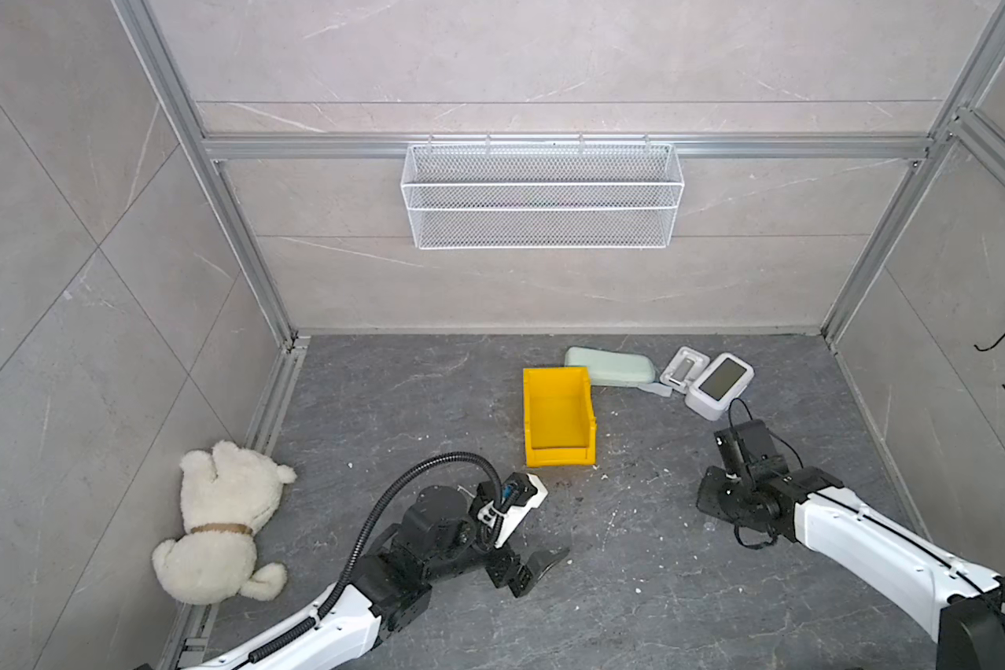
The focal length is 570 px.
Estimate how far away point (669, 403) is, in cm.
111.8
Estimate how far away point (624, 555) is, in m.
0.919
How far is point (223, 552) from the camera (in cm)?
84.6
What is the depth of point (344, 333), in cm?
124.7
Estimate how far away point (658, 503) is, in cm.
97.6
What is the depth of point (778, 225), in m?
1.074
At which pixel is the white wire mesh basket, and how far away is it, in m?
(453, 207), 1.023 m
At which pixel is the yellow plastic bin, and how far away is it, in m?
(558, 410), 1.137 m
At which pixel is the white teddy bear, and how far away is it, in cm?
(229, 490), 88.6 cm
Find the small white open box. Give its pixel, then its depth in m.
(680, 373), 1.144 m
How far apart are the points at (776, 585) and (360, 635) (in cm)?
64.6
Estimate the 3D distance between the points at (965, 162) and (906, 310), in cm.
26.1
